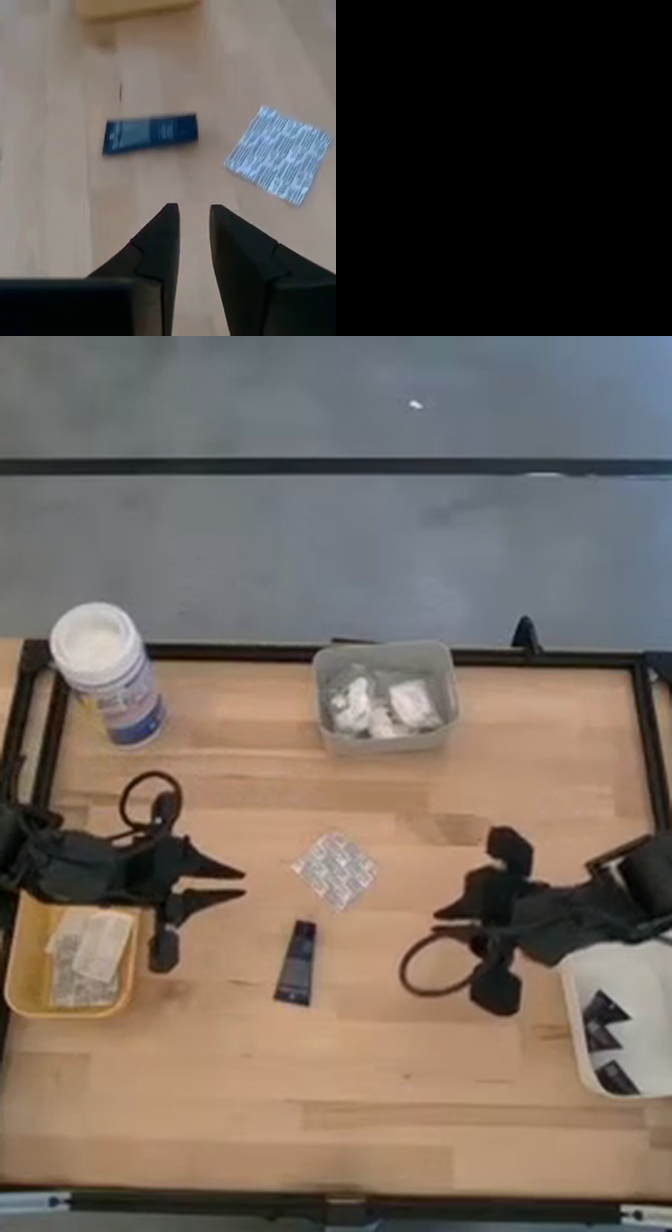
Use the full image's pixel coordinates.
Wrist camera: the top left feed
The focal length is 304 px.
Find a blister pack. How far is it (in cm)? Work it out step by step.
Position in the image: (279, 154)
Endpoints: (243, 135), (316, 172)
Span in the image = sqrt((316 - 243)^2 + (172 - 135)^2) = 82 px
Physical span ≈ 8.2 cm
Depth = focal length * physical span / span in the image = 304 * 8.2 / 82 = 30.4 cm
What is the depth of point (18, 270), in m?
0.270
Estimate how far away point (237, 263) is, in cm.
7.5
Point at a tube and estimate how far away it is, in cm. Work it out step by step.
Position in the image: (149, 132)
Endpoints: (105, 138), (197, 125)
Span in the image = sqrt((197 - 105)^2 + (138 - 125)^2) = 93 px
Physical span ≈ 10.0 cm
Depth = focal length * physical span / span in the image = 304 * 10.0 / 93 = 32.7 cm
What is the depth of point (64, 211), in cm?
29.4
